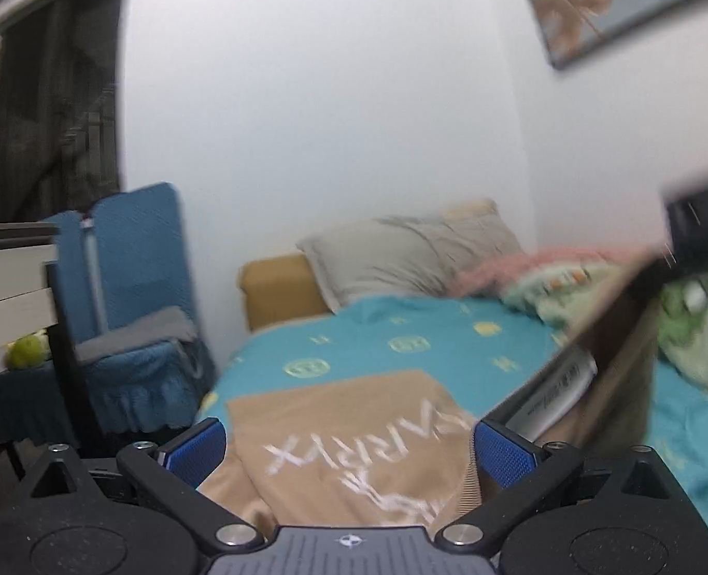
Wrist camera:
Q: distance between the surface at x=321, y=2 and the surface at x=534, y=263?
A: 8.6 ft
B: 37.6 ft
C: 4.1 ft
D: 18.0 ft

C

The surface at x=321, y=2 — depth?
A: 2.3 ft
B: 1.3 ft
C: 0.7 ft
D: 4.0 ft

D

Estimate the camera's range to the surface at x=93, y=197.
A: 8.8 ft
B: 4.3 ft
C: 2.1 ft

B

Is it more than 1.8 ft from the camera to the surface at x=434, y=177?
A: Yes
B: No

A

